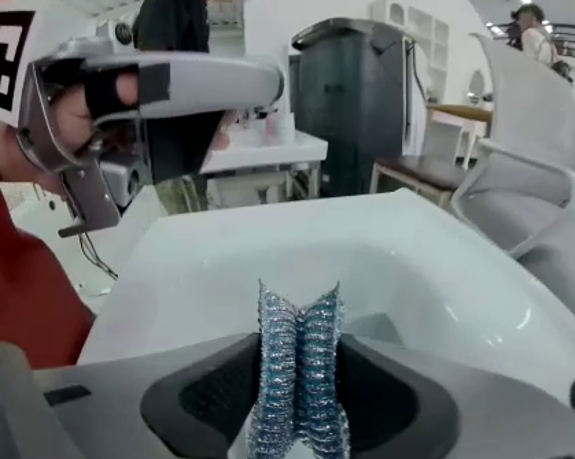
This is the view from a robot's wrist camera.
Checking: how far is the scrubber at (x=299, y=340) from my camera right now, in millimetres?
Approximately 87 mm.

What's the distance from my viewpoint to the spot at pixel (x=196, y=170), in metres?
0.146 m from the camera.

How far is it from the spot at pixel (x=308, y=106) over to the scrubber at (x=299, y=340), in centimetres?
It comes to 122.2 cm.

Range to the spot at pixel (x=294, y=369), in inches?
The spot at pixel (x=294, y=369) sits about 3.1 in away.

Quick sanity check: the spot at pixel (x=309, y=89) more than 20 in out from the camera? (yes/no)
Yes.

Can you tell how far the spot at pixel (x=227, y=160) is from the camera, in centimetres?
I'd estimate 60.1 cm.

